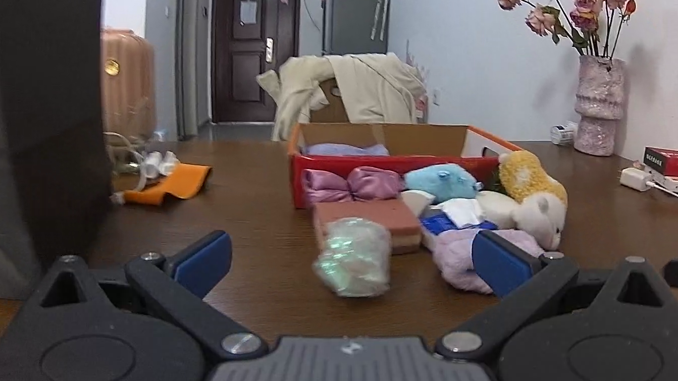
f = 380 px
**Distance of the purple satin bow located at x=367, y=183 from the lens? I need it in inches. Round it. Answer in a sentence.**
The distance from the camera to the purple satin bow located at x=367, y=183 is 17 inches.

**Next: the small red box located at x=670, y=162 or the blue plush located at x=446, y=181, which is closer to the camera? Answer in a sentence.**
Of the small red box located at x=670, y=162 and the blue plush located at x=446, y=181, the camera is closer to the blue plush.

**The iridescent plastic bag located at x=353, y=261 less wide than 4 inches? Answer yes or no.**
Yes

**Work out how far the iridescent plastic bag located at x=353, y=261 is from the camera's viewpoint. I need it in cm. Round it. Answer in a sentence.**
The z-distance from the camera to the iridescent plastic bag located at x=353, y=261 is 28 centimetres.

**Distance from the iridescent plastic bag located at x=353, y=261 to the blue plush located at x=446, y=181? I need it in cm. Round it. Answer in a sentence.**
A string stretched from the blue plush located at x=446, y=181 to the iridescent plastic bag located at x=353, y=261 would measure 18 centimetres.

